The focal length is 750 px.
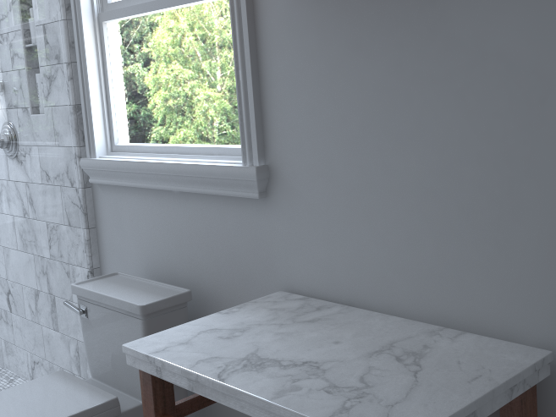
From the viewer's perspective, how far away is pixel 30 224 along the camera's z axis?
5432 mm

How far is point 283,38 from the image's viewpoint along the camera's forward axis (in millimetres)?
2027

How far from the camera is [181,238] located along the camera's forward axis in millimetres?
2541

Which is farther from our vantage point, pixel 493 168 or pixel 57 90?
pixel 57 90

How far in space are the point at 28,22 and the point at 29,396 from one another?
4.34 meters

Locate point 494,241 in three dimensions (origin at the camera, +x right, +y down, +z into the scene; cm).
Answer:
(48, 7, 167)

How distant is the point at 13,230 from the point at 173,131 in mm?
8740

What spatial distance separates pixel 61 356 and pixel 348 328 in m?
3.98

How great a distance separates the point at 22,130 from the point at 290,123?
4066 millimetres

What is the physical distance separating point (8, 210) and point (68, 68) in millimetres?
2971

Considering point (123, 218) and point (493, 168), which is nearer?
point (493, 168)

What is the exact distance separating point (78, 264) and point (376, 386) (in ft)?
13.8

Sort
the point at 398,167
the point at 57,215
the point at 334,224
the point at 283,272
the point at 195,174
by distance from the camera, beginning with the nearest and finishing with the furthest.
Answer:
the point at 398,167, the point at 334,224, the point at 283,272, the point at 195,174, the point at 57,215

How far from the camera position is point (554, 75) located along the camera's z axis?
4.92 feet

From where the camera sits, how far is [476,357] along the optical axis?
5.25ft

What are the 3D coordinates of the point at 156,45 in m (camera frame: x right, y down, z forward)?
(-2.30, -3.10, 14.07)

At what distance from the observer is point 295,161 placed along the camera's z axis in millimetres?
2077

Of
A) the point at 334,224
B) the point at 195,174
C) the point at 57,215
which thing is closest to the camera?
the point at 334,224

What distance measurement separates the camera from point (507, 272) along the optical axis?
5.45 ft

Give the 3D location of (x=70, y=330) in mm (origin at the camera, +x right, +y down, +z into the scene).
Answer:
(-1465, 859, 5338)

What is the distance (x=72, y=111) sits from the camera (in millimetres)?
2859

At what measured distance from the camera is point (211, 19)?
45.8 ft
